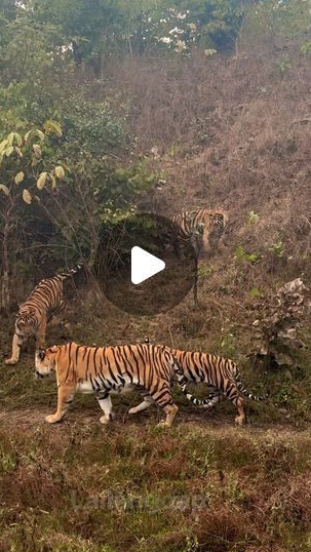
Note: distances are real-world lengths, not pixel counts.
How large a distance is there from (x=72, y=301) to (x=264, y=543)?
6284mm

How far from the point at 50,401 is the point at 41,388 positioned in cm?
33

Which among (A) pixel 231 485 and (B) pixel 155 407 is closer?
(A) pixel 231 485

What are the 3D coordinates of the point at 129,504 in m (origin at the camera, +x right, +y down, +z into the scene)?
(-0.22, 1.98, 5.08)

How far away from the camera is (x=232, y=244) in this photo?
451 inches

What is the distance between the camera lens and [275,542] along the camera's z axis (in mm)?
4616

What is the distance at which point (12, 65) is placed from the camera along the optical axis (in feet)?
43.0

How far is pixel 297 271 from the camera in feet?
32.5

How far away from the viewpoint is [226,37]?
70.1 feet

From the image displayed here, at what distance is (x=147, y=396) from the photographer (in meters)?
7.32

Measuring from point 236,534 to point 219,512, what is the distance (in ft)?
0.68

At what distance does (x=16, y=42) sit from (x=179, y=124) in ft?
16.9

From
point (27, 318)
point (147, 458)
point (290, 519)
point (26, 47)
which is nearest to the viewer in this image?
point (290, 519)

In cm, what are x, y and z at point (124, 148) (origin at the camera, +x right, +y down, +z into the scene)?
(-73, -301, 1367)

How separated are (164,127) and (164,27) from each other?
21.9 ft

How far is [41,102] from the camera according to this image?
12.9 meters

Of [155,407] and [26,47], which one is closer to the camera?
[155,407]

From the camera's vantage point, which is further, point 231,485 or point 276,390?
point 276,390

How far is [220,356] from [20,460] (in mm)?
3243

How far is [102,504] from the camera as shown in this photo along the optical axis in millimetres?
5122

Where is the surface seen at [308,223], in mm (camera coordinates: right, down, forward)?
(2788, -965, 10664)

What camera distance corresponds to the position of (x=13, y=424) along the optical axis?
7.15 m

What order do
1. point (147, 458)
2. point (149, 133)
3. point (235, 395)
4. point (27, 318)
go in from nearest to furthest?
point (147, 458)
point (235, 395)
point (27, 318)
point (149, 133)
